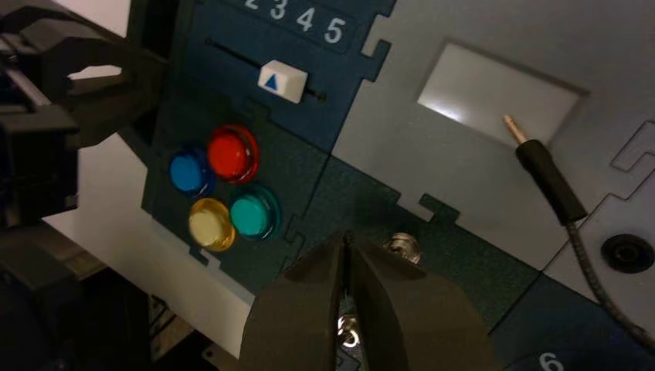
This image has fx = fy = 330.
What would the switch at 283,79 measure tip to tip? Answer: Roughly 2.0cm.
